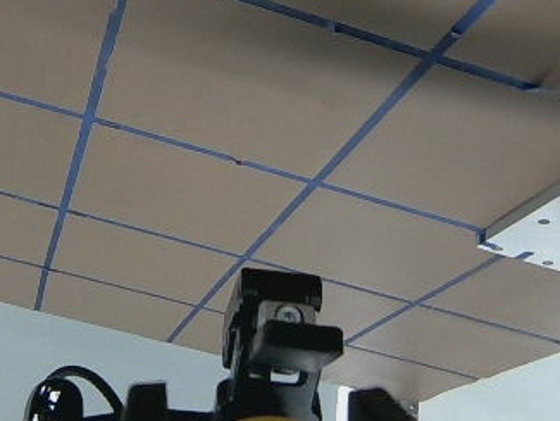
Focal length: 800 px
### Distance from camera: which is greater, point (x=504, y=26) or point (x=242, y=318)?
The more distant is point (x=504, y=26).

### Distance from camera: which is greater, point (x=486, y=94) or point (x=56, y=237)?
The more distant is point (x=56, y=237).

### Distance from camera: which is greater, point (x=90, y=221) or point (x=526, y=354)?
The more distant is point (x=526, y=354).

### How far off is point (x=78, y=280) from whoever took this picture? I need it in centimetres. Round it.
It's roughly 121 cm from the lens.

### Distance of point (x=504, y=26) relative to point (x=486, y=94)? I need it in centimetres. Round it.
I'd say 9 cm.

